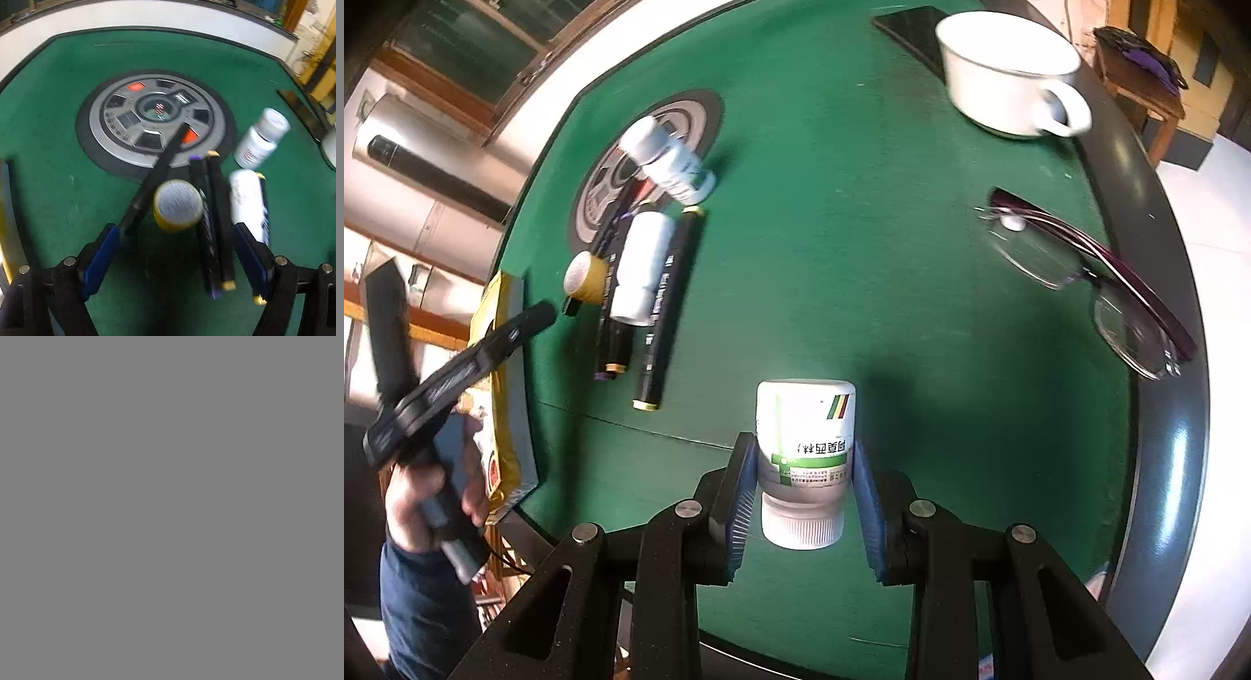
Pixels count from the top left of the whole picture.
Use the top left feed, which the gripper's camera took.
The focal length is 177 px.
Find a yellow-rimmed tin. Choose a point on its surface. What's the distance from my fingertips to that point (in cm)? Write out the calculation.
Where the fingertips would meet: at (175, 224), depth ≈ 13.1 cm
Yellow-rimmed tin: at (178, 204), depth ≈ 14.0 cm
Forward = object depth - fingertip depth = 14.0 - 13.1 = 0.9 cm
Right of the fingertips ≈ 0.3 cm
Down from the fingertips ≈ -1.4 cm
Total distance = √(forward² + right² + down²) = √(0.9² + 0.3² + (-1.4)²) = 1.7 cm
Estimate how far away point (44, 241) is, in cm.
13.0
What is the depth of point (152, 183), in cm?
16.7
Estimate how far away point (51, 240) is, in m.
0.13
